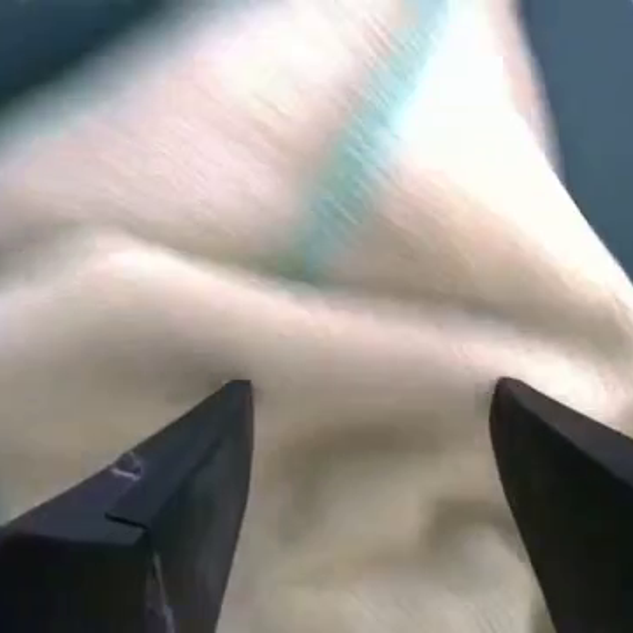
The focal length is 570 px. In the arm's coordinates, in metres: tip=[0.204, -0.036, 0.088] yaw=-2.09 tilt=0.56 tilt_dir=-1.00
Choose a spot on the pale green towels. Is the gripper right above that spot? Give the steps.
Pale green towels: pixel (298, 352)
Spot straight below the gripper: (380, 412)
Error right in the image ≈ -0.017 m
Error up in the image ≈ 0.011 m
Image right, in the arm's axes = (cos(yaw), sin(yaw)) = (cos(-2.09), sin(-2.09)) = (-0.496, -0.868)
Image up, in the arm's axes = (-sin(yaw), cos(yaw)) = (0.868, -0.496)
Move = error right × image right + error up × image up = -0.017 × (-0.496, -0.868) + 0.011 × (0.868, -0.496) = (0.018, 0.009) m
Goal = tip + move = (0.204, -0.036) + (0.018, 0.009) = (0.222, -0.027) m
Length of the move = √(0.018² + 0.009²) = 0.02012 m
Lined up (within 0.02 m)? 0.02012 ≥ 0.02, so no
